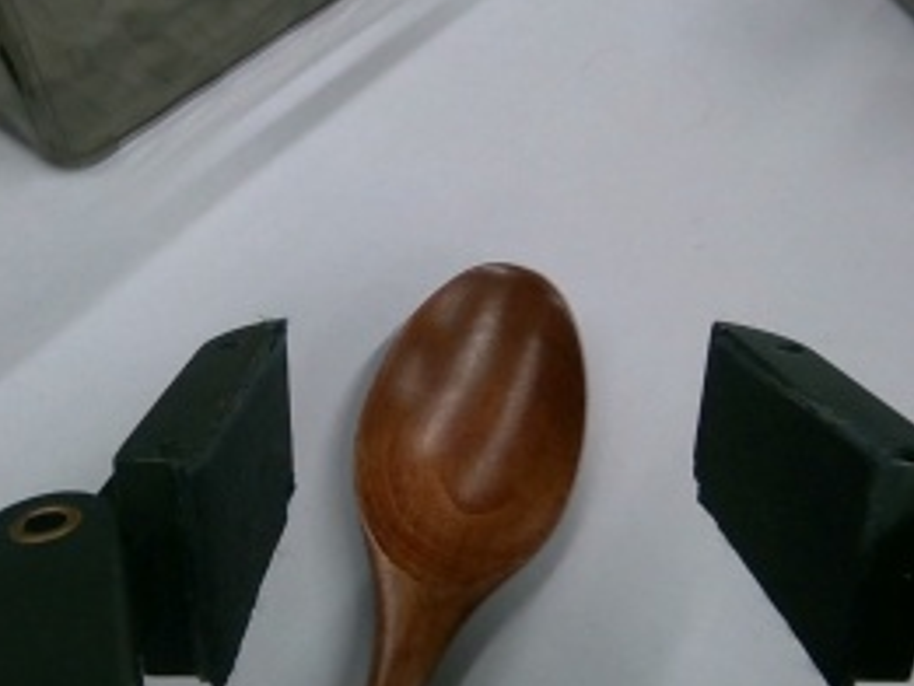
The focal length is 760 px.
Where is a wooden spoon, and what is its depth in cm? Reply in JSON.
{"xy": [474, 407], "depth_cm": 14.0}
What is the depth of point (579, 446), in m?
0.145
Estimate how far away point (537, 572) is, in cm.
14.1
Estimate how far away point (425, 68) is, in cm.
22.0
